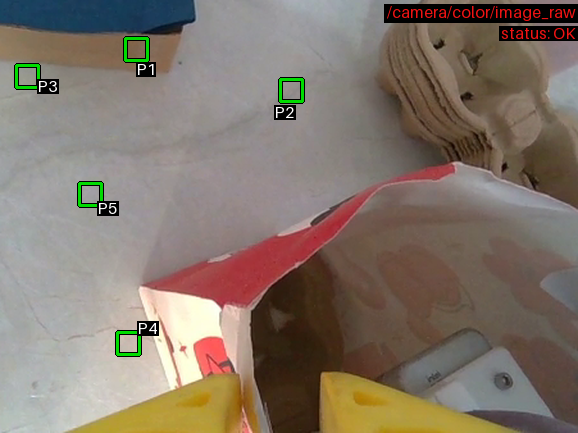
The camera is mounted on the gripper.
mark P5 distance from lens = 32.9 centimeters.
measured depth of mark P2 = 39.4 centimeters.
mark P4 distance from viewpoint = 32.6 centimeters.
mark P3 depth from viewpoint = 32.4 centimeters.
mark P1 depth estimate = 31.7 centimeters.
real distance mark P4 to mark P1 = 19.0 centimeters.
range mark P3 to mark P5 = 8.8 centimeters.
